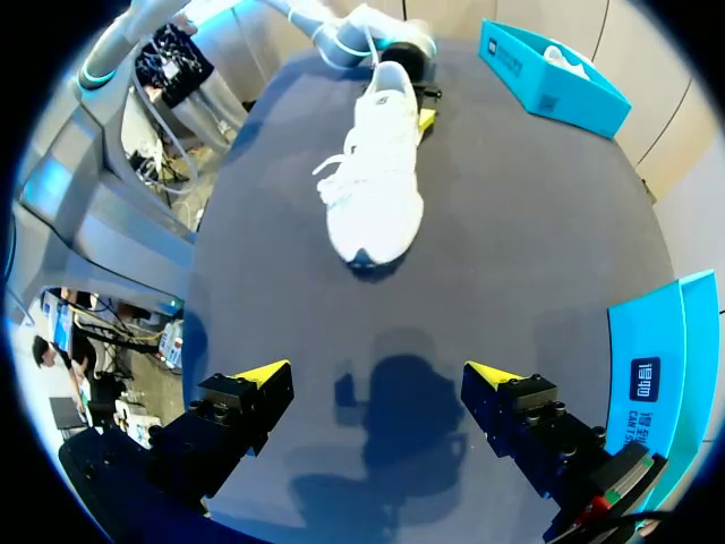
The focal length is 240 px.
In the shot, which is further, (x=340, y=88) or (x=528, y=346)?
(x=340, y=88)

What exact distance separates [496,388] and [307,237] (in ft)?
0.908

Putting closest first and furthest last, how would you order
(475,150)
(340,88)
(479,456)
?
(479,456)
(475,150)
(340,88)

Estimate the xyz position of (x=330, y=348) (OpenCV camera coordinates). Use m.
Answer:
(-0.054, 0.077, 0.253)

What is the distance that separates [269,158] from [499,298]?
424 mm

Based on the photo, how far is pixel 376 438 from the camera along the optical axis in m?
0.219

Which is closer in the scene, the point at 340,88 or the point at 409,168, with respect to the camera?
the point at 409,168

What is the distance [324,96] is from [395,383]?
55.2cm

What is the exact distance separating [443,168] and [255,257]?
293 millimetres

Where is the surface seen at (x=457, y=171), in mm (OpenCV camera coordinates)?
(112, -153, 303)

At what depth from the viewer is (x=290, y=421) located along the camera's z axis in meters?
0.232

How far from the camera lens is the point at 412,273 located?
0.268m

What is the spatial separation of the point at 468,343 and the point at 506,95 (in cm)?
53.1

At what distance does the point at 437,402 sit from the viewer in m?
0.224

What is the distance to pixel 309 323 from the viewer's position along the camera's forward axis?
0.865ft

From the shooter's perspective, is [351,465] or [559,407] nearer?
[559,407]

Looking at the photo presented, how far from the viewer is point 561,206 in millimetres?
270

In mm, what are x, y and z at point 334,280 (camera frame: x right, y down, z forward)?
(-51, 2, 275)

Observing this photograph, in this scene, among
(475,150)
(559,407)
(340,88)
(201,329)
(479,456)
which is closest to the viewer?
(559,407)

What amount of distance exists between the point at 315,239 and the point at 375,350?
156 mm

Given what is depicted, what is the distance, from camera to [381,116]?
9.38 inches

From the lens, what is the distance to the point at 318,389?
0.791 ft

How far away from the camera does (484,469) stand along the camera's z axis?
7.49 inches
